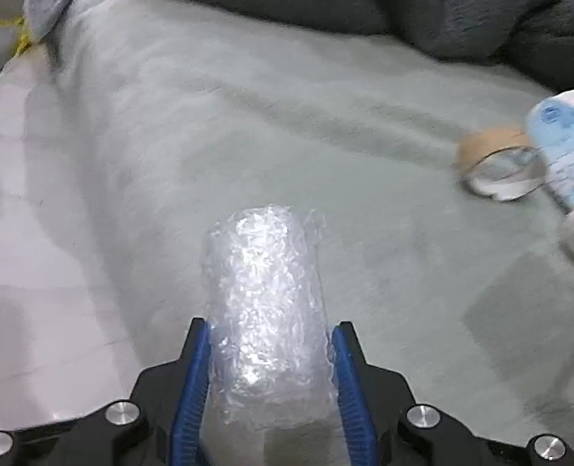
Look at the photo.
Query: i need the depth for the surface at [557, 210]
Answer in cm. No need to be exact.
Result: 25
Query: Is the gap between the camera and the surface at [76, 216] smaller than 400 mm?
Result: nope
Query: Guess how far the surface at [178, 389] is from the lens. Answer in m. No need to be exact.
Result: 0.09
